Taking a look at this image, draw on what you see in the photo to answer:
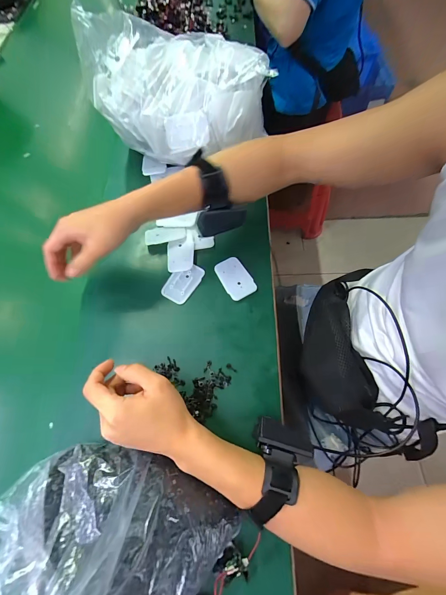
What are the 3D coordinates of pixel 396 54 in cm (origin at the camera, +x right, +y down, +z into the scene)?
(66.1, -92.3, 103.0)

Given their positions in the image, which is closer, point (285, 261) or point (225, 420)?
point (225, 420)

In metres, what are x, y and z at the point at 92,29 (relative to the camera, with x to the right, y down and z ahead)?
(-0.173, -0.354, 0.358)

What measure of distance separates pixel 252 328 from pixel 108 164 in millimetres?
882

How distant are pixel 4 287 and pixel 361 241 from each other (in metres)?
1.598

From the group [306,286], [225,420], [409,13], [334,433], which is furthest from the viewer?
[409,13]

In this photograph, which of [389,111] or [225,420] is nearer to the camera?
[389,111]

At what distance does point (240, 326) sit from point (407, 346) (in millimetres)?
224

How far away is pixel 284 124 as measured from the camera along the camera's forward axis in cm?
91.2

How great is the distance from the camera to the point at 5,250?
1.117 meters

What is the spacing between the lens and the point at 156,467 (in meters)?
0.294

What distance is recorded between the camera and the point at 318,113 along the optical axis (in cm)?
90.6

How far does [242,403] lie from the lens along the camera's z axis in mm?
363

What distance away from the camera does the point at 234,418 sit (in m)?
0.355

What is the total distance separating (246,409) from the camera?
0.360m

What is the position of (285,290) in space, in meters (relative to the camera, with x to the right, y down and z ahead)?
(0.139, -0.016, 0.603)

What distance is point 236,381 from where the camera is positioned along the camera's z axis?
14.69 inches

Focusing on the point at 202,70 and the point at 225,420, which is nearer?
the point at 225,420

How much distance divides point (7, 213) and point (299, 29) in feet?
3.662

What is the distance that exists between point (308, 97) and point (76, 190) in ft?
2.871

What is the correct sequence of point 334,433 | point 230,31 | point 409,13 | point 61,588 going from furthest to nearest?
point 409,13 → point 230,31 → point 334,433 → point 61,588

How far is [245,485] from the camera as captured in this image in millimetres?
271

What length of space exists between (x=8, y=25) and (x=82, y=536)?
122.0cm
